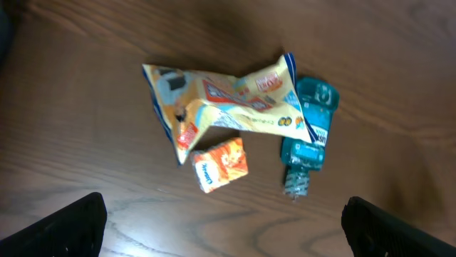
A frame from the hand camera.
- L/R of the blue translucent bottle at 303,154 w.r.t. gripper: Right
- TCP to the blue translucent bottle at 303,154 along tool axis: 8.4 inches
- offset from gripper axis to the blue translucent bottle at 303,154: 4.2 inches right, then 4.2 inches down
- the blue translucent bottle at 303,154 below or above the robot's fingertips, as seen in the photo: Above
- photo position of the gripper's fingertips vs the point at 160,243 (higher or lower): Higher
